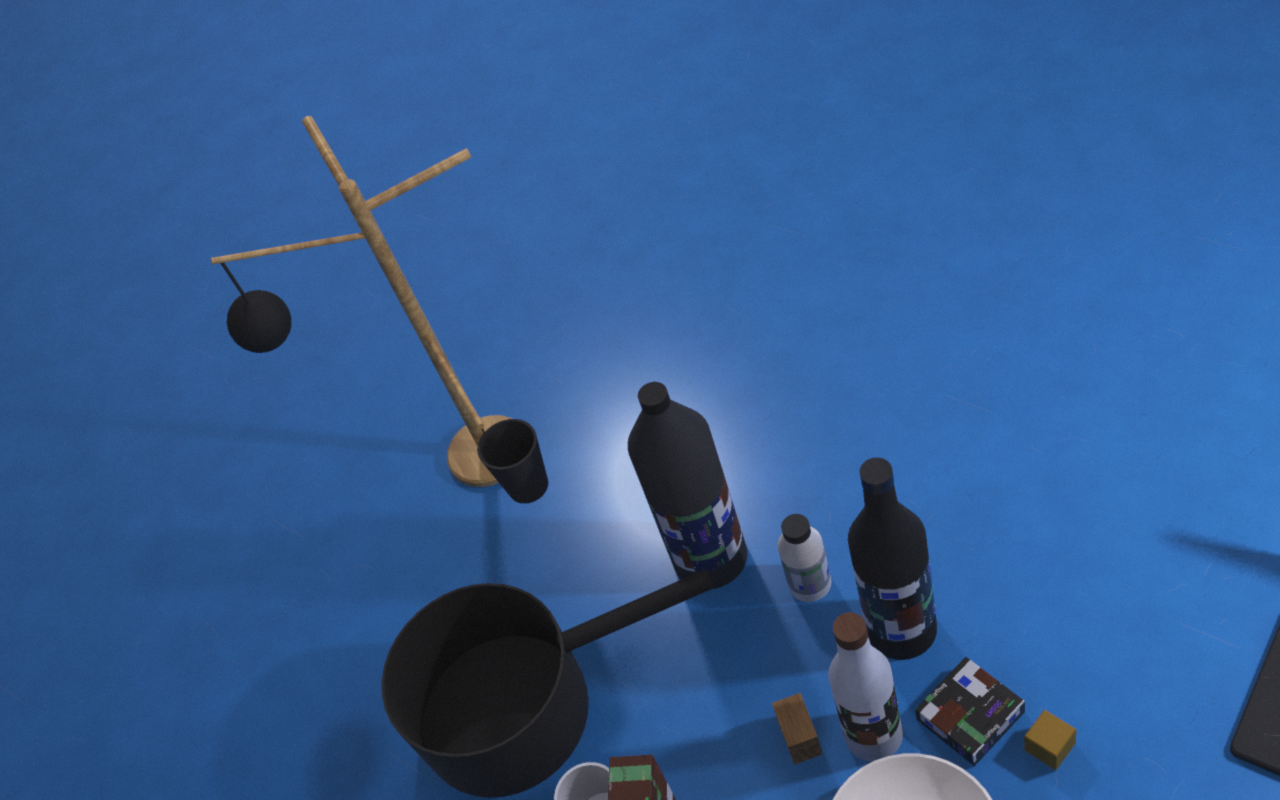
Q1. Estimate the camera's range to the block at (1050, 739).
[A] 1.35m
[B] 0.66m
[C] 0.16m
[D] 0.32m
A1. A

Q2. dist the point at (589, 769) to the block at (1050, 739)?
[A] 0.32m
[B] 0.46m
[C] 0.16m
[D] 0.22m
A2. B

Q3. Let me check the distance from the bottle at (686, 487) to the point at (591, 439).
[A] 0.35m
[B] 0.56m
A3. A

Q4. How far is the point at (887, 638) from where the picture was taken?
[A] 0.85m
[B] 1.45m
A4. B

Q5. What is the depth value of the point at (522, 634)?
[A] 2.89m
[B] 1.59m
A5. B

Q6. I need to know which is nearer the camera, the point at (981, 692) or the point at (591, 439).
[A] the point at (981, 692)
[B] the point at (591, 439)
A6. A

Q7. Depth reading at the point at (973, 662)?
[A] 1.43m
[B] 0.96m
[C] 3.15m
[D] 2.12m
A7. A

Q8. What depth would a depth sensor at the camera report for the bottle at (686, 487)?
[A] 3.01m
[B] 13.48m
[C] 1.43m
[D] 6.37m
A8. C

